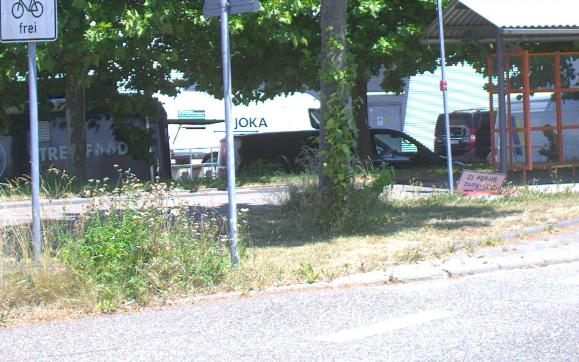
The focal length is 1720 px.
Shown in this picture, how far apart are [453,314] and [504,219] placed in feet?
22.6

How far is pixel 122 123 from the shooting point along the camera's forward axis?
102ft

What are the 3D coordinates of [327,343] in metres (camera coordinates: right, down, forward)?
(0.23, 0.98, 10.48)

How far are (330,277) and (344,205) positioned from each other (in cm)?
395

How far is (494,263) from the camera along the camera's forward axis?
1411cm

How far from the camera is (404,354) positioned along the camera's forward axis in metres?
10.1

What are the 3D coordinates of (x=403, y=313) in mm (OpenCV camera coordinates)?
(767, 888, 11675)

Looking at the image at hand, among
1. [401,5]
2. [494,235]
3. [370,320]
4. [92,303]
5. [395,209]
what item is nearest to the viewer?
[370,320]

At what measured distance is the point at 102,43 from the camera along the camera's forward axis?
24557 mm

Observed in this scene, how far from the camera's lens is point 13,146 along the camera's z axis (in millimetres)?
30289

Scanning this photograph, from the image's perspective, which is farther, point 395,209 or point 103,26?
point 103,26

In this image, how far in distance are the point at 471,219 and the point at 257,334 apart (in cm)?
812

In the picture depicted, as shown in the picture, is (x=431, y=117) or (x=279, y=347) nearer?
(x=279, y=347)

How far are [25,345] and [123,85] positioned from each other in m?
19.9

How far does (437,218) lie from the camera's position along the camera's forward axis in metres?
18.8

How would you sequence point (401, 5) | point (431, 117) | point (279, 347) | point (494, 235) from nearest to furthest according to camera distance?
point (279, 347)
point (494, 235)
point (401, 5)
point (431, 117)

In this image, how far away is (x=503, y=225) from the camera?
17466mm

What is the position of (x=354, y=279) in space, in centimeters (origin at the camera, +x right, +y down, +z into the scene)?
(49, 75, 1313)

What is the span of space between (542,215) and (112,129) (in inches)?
539

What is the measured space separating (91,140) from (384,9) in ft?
17.7

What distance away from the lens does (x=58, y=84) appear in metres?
28.2

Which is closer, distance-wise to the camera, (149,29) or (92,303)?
(92,303)

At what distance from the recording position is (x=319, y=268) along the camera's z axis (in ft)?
43.2
